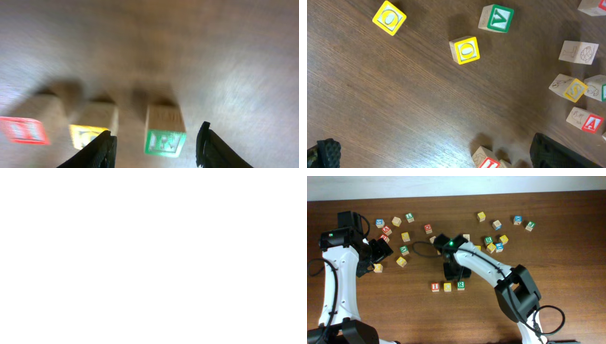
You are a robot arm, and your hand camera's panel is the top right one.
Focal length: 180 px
the cube located at x=591, y=122 ahead of fingertips along the gripper's pointing direction: 17.1 cm
the cube located at x=591, y=122 offset from gripper (L/R): 26.9 cm right
